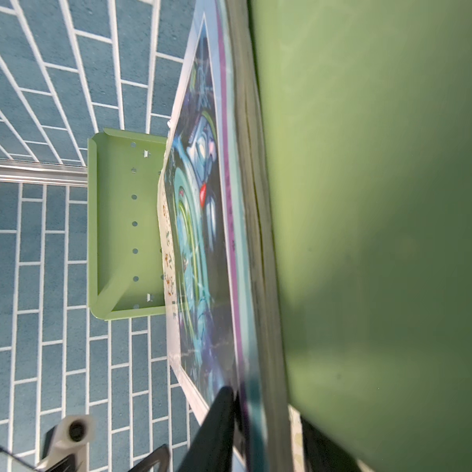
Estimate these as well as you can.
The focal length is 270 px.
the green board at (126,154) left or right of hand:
Left
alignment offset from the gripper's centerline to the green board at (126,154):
Left by 0.16 m, up by 0.04 m
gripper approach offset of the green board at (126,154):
0.27 m
